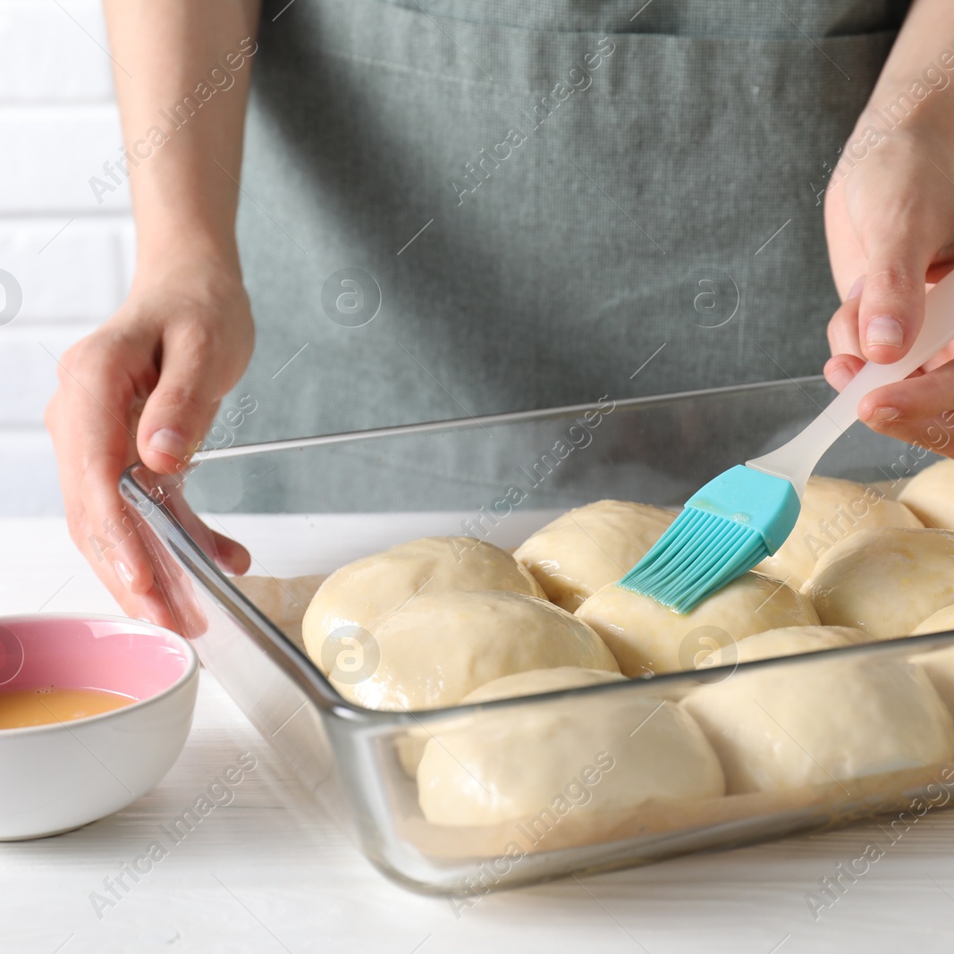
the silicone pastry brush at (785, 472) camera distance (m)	0.665
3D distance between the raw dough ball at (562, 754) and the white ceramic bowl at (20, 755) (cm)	15.0
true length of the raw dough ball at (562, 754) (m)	0.078
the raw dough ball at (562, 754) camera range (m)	0.522
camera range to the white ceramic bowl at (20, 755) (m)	0.534
